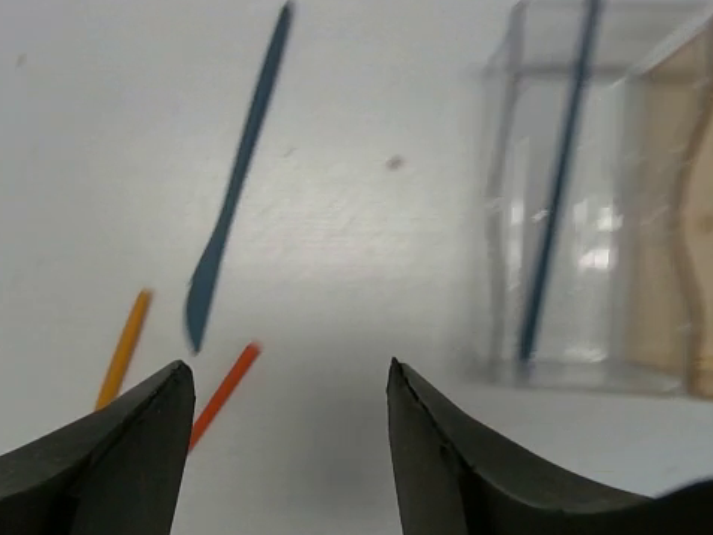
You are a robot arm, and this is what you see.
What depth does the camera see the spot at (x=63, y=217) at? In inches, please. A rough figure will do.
12 inches

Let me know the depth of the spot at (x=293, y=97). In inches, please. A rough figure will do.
12 inches

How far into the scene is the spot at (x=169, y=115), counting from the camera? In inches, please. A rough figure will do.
12 inches

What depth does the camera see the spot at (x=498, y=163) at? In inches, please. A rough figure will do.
12 inches

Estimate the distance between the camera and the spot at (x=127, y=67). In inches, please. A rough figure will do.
12 inches

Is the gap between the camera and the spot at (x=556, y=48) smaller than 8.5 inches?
no

